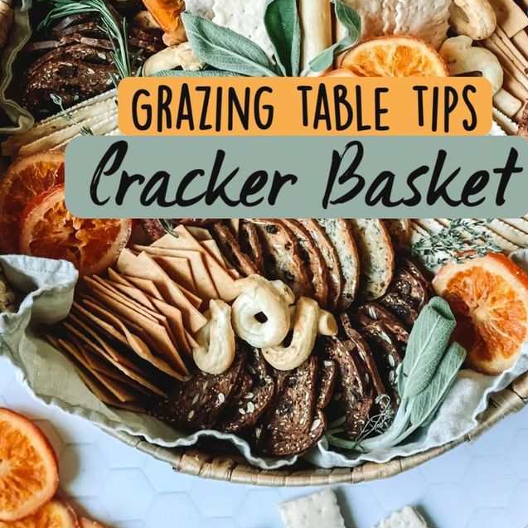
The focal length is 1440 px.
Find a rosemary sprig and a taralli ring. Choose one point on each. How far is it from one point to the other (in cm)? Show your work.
Rosemary sprig: at (104, 21), depth ≈ 77.9 cm
Taralli ring: at (215, 341), depth ≈ 74.7 cm
Difference across the image ≈ 17.9 cm
Depth difference = 77.9 - 74.7 = 3.2 cm
Total distance = sqrt(difference across the image^2 + depth difference^2) = sqrt(17.9^2 + 3.2^2) = 18.2 cm
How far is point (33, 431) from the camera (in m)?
0.80
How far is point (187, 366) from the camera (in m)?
0.76
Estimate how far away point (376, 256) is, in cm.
77.3
